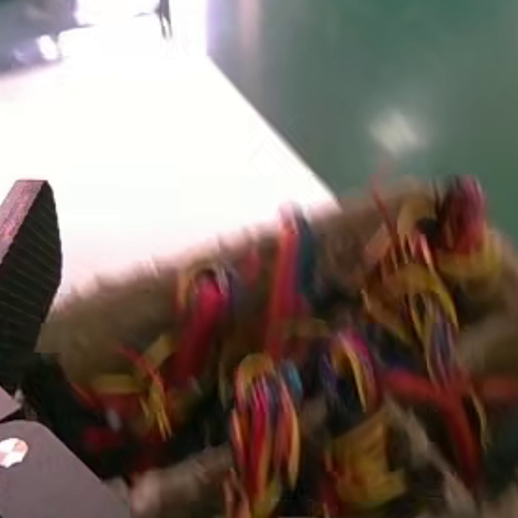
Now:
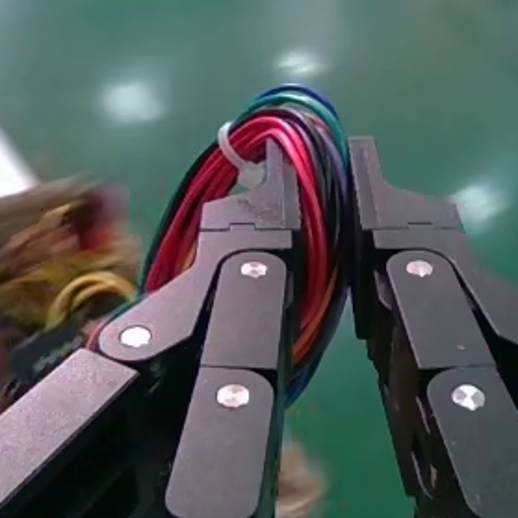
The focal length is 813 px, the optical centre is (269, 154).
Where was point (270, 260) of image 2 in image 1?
moved
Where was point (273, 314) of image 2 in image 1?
on the gripper
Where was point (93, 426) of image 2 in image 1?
on the gripper
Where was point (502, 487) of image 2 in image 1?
on the gripper
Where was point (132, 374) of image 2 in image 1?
on the gripper
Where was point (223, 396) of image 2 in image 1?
on the gripper
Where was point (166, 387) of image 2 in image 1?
on the gripper
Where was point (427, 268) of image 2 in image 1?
on the gripper
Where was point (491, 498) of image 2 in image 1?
on the gripper
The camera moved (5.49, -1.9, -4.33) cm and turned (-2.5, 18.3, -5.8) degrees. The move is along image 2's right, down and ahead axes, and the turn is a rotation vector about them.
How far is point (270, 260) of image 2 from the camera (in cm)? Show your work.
Same point in image 1: it moved, so can't triangulate
Depth by eye ≈ 11.3 cm
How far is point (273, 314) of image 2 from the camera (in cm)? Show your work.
Same point in image 1: it moves with the camera, so can't triangulate
Depth by eye ≈ 10.1 cm
